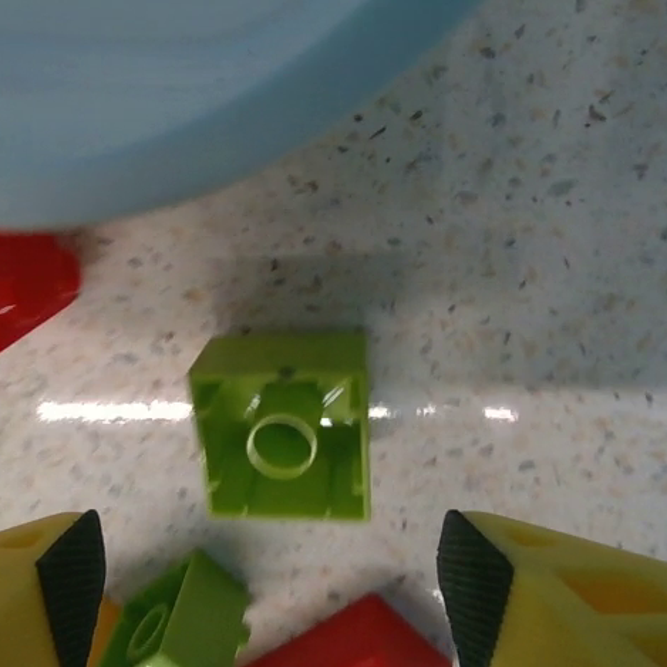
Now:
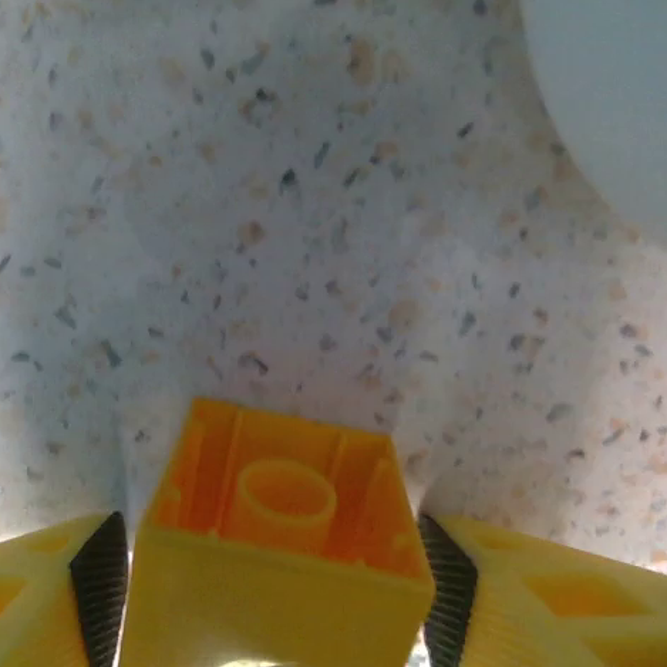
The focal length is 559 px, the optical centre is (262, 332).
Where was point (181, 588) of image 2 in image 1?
out of view
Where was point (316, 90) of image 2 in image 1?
out of view
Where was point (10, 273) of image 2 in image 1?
out of view
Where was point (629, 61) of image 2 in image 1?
out of view
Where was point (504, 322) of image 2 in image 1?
out of view
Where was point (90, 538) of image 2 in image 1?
on the gripper
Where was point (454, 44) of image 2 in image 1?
out of view
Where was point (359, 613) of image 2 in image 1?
out of view
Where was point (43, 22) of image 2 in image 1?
out of view
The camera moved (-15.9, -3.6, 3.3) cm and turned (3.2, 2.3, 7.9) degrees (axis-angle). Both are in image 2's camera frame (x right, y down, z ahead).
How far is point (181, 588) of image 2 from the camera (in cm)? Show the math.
Match in image 1: out of view, so can't triangulate
Depth: about 6.7 cm
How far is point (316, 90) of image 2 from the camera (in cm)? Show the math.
Match in image 1: out of view, so can't triangulate
Depth: about 7.0 cm
